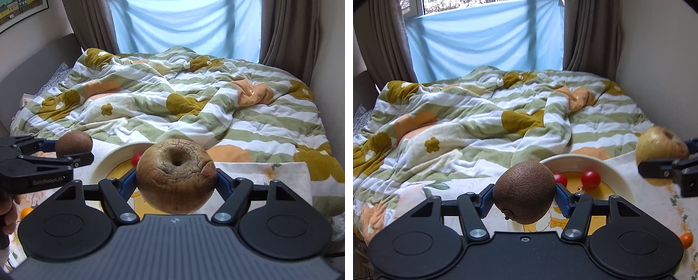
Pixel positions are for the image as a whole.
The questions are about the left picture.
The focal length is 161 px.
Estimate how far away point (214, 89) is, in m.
0.754
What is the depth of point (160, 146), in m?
0.125
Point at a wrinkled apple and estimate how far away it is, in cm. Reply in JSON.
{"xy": [176, 176], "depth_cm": 10.4}
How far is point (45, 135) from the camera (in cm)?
69.8
